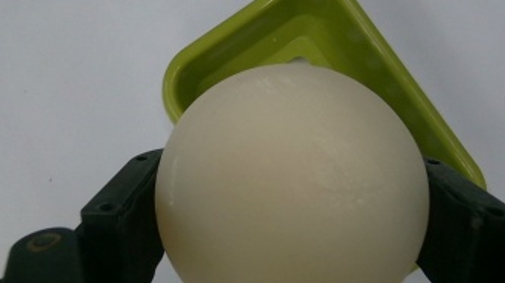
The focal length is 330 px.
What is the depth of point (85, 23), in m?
0.182
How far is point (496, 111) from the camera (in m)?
0.164
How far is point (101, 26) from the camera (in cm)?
18.1
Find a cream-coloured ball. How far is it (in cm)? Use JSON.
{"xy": [292, 186], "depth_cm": 7.0}
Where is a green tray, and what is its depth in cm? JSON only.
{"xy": [306, 23], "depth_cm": 16.1}
